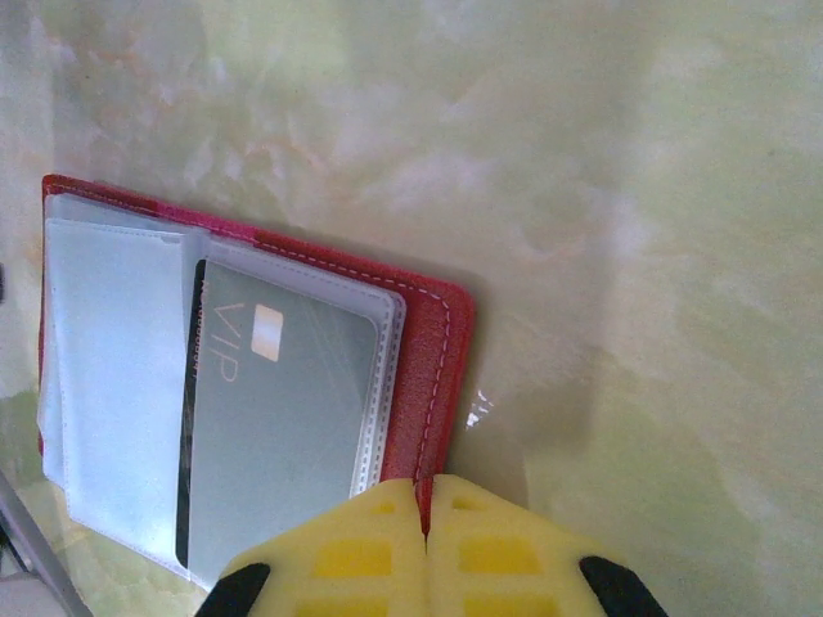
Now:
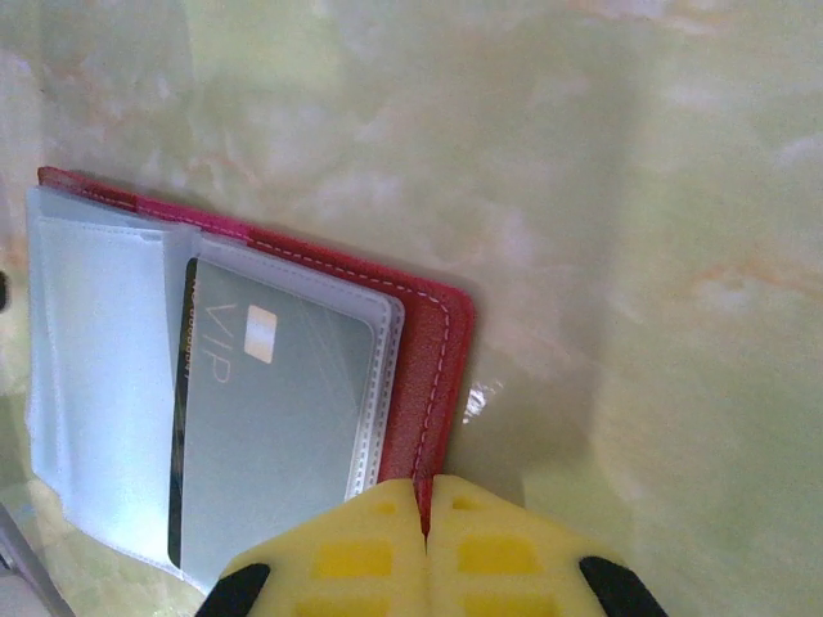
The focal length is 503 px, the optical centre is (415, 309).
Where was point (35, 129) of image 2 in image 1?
[77, 115]
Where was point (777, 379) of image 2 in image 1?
out of view
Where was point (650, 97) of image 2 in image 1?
[797, 71]
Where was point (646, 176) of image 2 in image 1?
[787, 160]
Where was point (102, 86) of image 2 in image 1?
[152, 70]
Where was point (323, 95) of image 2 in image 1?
[403, 76]
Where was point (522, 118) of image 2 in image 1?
[638, 98]
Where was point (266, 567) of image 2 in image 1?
on the gripper
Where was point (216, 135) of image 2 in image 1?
[278, 119]
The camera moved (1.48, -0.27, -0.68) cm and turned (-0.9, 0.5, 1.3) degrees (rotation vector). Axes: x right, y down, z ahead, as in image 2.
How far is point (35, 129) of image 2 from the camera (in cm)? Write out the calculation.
Same point in image 1: (77, 115)
Lens distortion: small
Without the rotation = (77, 115) rotated by (0.9, -0.5, -1.3) degrees = (64, 113)
Shift in x = 64 - 35 = 29 px
Pixels from centre = 64 - 415 = -351 px
Depth = (focal length * move right - pixels from centre * move ahead) / shift = (503 * 1.48 - (-351) * (-0.68)) / 29 = (744.44 - 238.68) / 29 = 505.76 / 29 = 17.4 cm
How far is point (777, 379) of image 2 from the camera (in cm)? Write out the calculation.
Same point in image 1: out of view, so can't triangulate
Depth ≈ 6.7 cm
